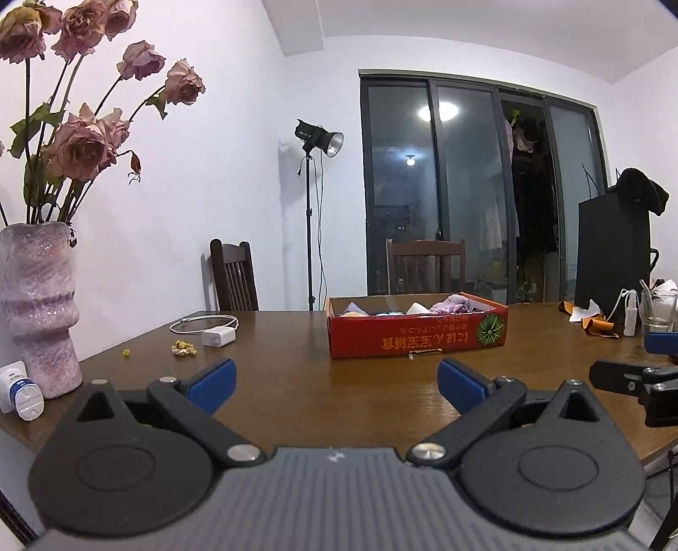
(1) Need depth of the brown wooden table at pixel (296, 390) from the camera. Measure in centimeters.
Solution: Roughly 40.3 cm from the viewpoint.
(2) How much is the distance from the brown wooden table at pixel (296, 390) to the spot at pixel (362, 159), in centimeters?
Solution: Looks like 210.0 cm.
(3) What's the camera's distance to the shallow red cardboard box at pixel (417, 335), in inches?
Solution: 20.6 in, roughly.
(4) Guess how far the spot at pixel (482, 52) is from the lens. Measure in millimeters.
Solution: 2005 mm.
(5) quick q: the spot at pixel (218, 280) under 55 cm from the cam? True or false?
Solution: false
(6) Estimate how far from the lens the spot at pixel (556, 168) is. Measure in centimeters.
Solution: About 214.1 cm.
